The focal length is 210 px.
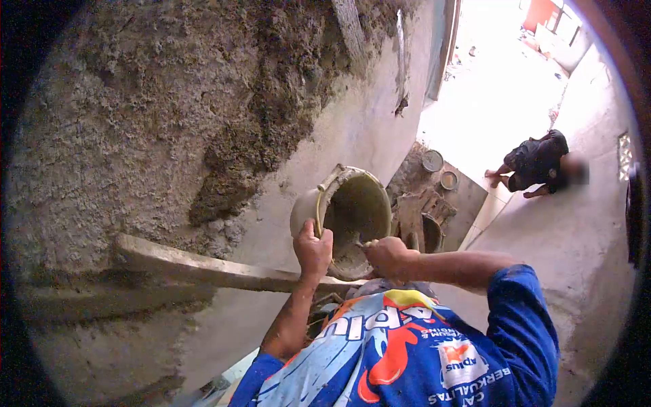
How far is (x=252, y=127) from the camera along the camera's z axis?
40.6cm

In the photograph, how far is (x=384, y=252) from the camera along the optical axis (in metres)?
0.413

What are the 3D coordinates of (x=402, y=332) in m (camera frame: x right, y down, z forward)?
(0.108, 0.160, 0.237)

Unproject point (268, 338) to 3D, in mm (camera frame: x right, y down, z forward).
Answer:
(-114, 253, 364)

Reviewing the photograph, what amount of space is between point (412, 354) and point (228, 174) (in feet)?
1.534

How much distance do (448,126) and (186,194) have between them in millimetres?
2152

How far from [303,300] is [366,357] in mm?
207

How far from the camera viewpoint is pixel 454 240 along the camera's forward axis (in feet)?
6.031

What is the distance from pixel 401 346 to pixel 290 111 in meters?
0.507

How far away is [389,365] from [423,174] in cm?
215.3

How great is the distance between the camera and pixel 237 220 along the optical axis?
0.528m

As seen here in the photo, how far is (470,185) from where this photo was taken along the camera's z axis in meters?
1.799

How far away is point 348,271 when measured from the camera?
53.4 centimetres

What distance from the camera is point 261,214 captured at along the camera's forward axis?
1.984ft

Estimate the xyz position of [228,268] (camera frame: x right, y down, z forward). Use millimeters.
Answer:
(-216, 121, 430)

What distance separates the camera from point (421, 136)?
1.994 m

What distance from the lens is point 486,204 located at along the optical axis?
169.7 centimetres
